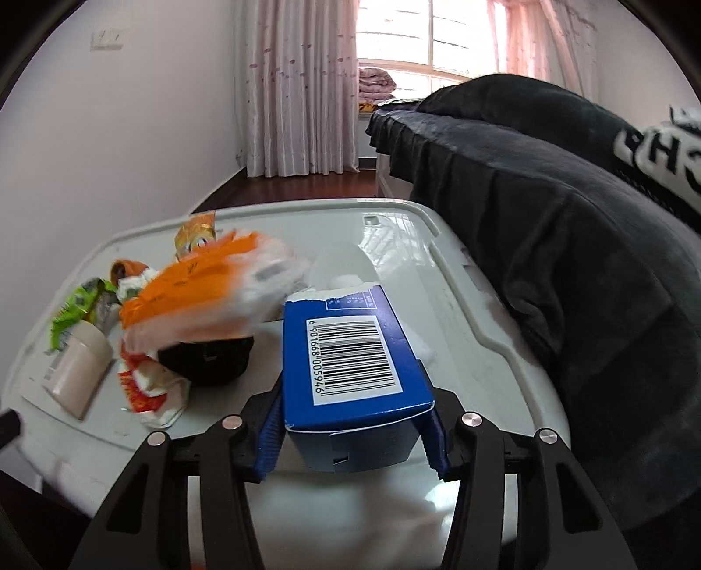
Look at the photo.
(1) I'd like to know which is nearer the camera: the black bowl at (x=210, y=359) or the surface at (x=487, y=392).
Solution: black bowl at (x=210, y=359)
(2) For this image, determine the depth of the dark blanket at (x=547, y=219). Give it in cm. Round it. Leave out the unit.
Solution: 16
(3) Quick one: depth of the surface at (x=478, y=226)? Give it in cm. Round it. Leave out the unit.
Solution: 28
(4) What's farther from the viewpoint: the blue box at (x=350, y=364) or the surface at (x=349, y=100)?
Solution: surface at (x=349, y=100)
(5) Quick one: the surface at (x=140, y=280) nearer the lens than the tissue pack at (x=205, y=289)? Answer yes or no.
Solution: No
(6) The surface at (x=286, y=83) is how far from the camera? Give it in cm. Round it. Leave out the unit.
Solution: 128
